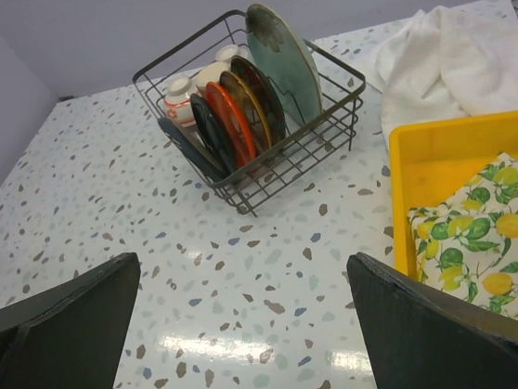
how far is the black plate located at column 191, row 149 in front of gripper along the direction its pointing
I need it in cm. 31
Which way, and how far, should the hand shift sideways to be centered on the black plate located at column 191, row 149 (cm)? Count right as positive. -7
